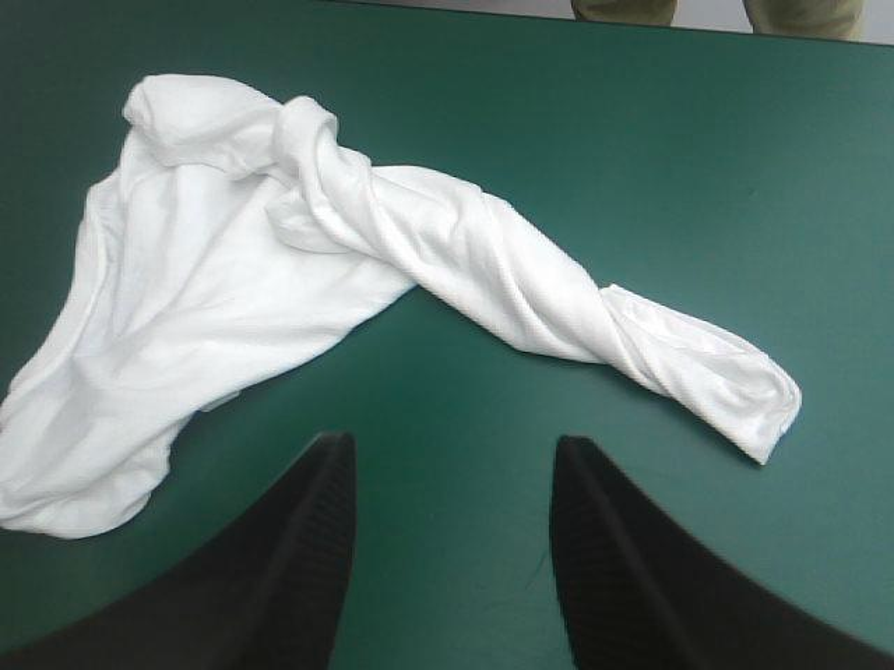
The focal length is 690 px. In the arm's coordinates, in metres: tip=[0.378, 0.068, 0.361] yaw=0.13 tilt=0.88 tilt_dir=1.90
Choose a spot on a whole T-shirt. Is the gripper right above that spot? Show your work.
Whole T-shirt: at (211, 279)
Where the gripper would land: (567, 612)
Offset right in the picture ≈ -0.238 m
Offset up in the picture ≈ 0.219 m
Picture right, in the arm's axes = (cos(yaw), sin(yaw)) = (cos(0.13), sin(0.13)) = (0.992, 0.130)
Picture up, in the arm's axes = (-sin(yaw), cos(yaw)) = (-0.130, 0.992)
Move = offset right × picture right + offset up × picture up = -0.238 × (0.992, 0.130) + 0.219 × (-0.130, 0.992) = (-0.265, 0.186) m
Goal = tip + move = (0.378, 0.068) + (-0.265, 0.186) = (0.113, 0.254) m
Distance to move = √((-0.265)² + 0.186²) = 0.324 m
Lined up (within 0.02 m)? 0.324 ≥ 0.02, so no
